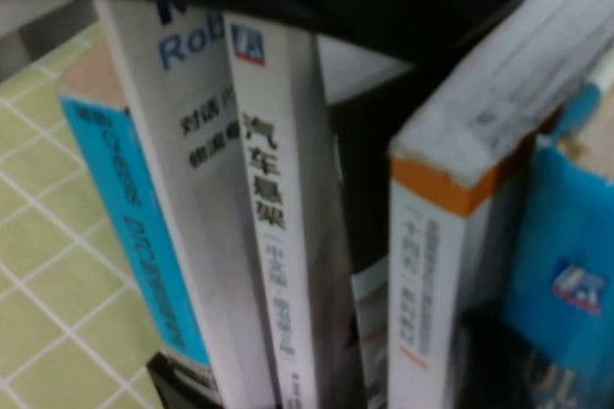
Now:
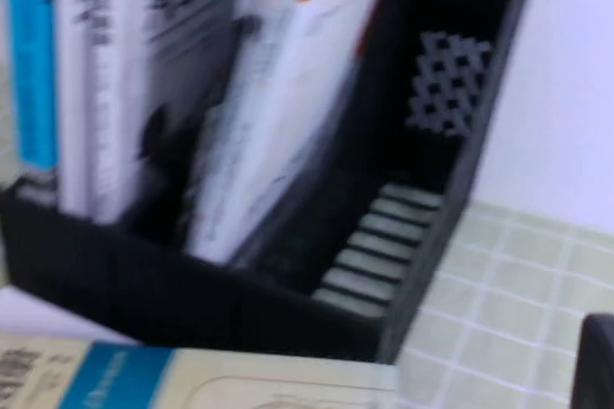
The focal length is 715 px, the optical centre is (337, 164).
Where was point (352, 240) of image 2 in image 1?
out of view
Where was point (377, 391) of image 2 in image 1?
out of view
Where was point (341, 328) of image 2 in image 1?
out of view
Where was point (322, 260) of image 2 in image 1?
out of view
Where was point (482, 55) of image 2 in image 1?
out of view
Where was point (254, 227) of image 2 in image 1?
out of view
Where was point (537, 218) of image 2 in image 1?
out of view
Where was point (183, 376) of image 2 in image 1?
out of view
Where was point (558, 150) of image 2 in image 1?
out of view
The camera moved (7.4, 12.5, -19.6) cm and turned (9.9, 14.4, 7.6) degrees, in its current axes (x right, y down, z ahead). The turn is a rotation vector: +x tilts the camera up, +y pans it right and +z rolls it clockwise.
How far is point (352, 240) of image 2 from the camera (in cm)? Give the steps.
Match in image 1: out of view, so can't triangulate
Depth ≈ 52.1 cm
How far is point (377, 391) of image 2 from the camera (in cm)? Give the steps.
Match in image 1: out of view, so can't triangulate
Depth ≈ 33.2 cm
